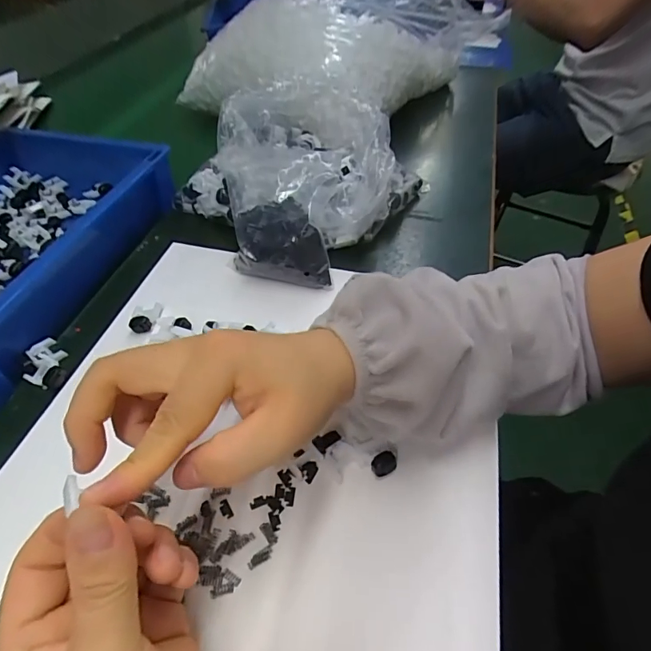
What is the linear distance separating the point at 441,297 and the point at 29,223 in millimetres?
427

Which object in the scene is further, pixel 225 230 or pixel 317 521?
pixel 225 230

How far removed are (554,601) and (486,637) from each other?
137mm

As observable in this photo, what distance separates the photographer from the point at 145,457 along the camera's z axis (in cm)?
17.7

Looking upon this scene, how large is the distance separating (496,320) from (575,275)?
0.083 metres

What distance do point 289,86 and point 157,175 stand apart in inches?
6.59

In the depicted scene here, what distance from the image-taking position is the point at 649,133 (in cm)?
92.5

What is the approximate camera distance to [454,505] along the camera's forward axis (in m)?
0.271

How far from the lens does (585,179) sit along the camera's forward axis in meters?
0.985

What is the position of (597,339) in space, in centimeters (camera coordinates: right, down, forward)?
(17.3, 0.9, 28.2)

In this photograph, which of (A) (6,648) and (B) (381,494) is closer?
(A) (6,648)

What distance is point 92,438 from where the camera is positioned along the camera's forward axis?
0.193 metres

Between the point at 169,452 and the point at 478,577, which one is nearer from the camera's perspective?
the point at 169,452

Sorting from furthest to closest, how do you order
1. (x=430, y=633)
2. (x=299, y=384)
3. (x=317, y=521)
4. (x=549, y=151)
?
(x=549, y=151), (x=317, y=521), (x=430, y=633), (x=299, y=384)

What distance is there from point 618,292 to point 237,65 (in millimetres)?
541

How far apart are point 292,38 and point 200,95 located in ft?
0.508

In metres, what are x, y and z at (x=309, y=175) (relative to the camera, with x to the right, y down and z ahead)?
(-0.014, -0.127, 0.376)

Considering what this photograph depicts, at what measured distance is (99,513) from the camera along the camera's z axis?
153 mm

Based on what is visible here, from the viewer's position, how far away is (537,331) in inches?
11.03

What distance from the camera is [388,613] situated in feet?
0.777

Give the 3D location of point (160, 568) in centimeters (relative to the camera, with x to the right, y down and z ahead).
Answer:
(-6.5, 9.5, 17.3)

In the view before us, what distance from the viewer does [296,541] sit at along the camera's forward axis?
0.259 metres

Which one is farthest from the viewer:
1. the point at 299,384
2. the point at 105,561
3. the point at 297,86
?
the point at 297,86
